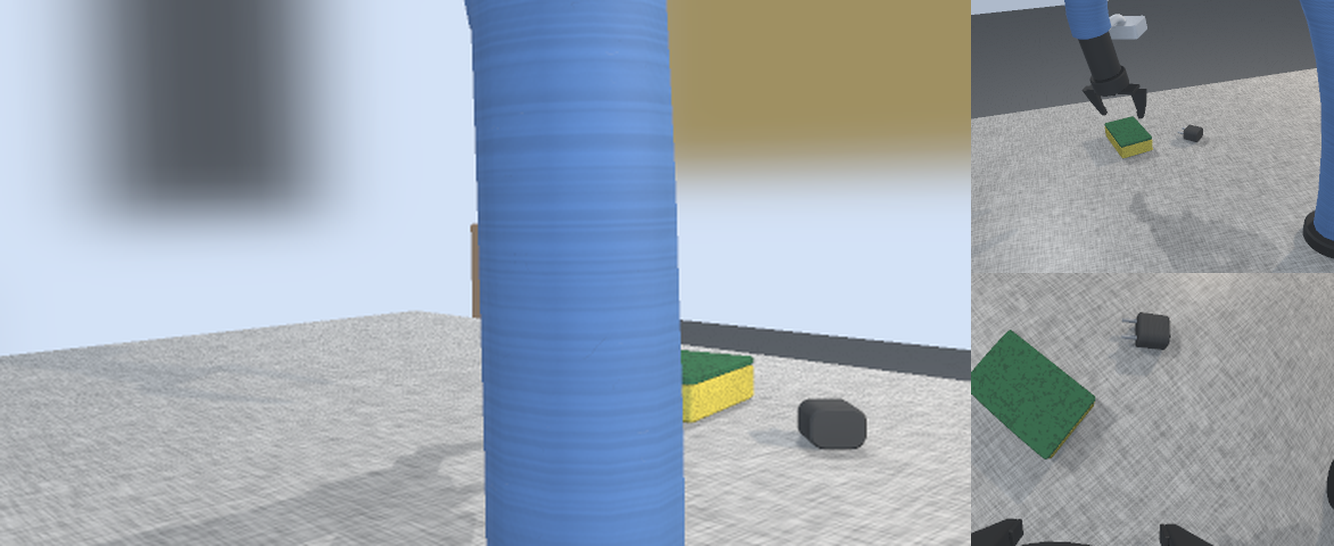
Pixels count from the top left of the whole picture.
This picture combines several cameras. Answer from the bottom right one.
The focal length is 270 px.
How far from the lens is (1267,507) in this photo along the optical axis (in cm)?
28.4

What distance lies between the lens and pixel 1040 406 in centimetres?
20.6

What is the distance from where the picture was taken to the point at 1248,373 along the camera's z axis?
0.998 feet

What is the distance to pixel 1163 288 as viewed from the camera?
29.4 centimetres

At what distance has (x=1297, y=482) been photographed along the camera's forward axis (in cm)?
30.1

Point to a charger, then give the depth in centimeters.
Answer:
(1149, 331), 25.1 centimeters

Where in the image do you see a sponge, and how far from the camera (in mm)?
[1029, 393], 205 mm

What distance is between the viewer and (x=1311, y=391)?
331mm

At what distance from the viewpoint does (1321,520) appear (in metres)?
0.306
